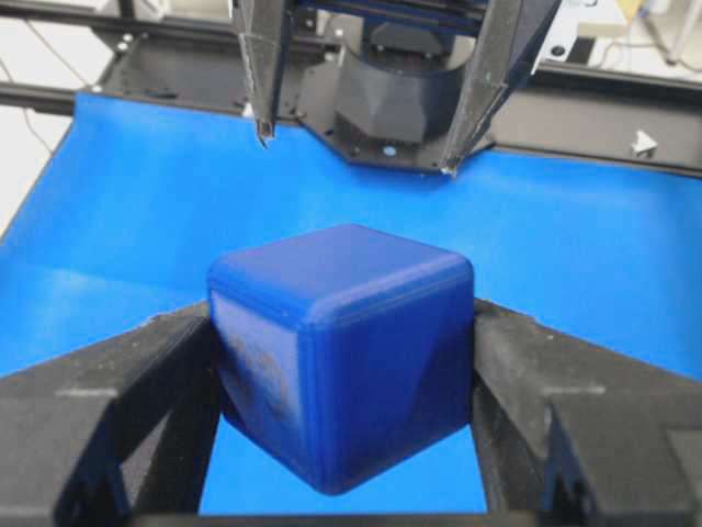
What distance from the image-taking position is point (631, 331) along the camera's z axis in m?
0.582

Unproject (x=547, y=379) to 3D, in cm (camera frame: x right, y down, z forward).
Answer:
(2.6, 1.4, 9.3)

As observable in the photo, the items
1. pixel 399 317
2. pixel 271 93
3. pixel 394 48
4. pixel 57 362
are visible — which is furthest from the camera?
pixel 394 48

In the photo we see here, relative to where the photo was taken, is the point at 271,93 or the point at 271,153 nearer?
the point at 271,93

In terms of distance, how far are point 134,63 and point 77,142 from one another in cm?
15.6

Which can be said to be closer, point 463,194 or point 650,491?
point 650,491

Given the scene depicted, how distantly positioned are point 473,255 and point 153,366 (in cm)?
53.7

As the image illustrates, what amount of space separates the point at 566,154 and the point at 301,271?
24.91 inches

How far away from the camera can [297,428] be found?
0.123m

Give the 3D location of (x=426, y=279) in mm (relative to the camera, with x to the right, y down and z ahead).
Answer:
(14, 1, 126)

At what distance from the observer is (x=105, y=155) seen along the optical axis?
25.79 inches

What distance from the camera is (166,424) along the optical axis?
0.121 meters

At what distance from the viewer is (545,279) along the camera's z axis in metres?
0.608

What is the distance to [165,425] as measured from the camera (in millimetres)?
121

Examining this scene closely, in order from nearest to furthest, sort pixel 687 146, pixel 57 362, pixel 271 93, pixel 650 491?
pixel 650 491 → pixel 57 362 → pixel 271 93 → pixel 687 146

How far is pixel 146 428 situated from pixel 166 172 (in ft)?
1.903

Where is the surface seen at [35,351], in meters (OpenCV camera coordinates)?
(-0.224, 0.057, 0.514)

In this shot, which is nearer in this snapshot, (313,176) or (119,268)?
(119,268)

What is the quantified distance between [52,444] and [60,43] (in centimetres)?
81.9

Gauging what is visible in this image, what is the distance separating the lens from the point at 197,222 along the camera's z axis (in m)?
0.617

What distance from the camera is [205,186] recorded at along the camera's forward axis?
64.4 cm

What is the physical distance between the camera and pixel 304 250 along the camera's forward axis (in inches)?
5.49

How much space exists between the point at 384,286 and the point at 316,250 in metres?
0.023
